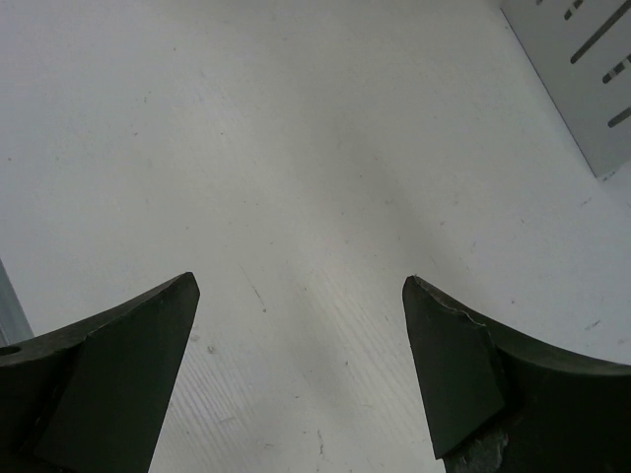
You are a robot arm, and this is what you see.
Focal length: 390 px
### what's the side-to-side gap from the fingers to the grey strip located at (14,324)
Roughly 21.8 cm left.

### If the end effector travels 2.8 cm straight along where it's pointed, does it stop short of the grey strip located at (14,324)? (yes/no)
yes

